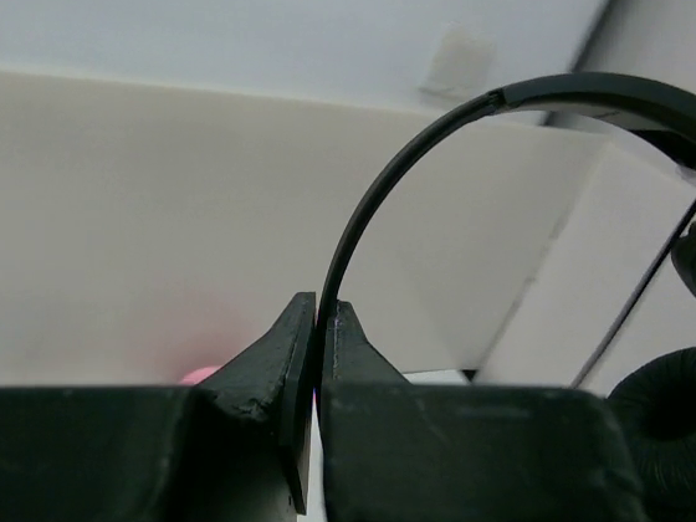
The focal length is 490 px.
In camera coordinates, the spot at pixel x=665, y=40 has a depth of 25 inches.
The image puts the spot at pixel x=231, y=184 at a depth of 23 inches.
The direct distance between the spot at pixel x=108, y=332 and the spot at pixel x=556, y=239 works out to 30 inches.
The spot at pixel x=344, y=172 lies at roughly 25 inches from the camera.
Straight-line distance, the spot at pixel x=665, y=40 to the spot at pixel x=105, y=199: 29 inches.
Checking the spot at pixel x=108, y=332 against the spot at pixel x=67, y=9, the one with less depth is the spot at pixel x=67, y=9.
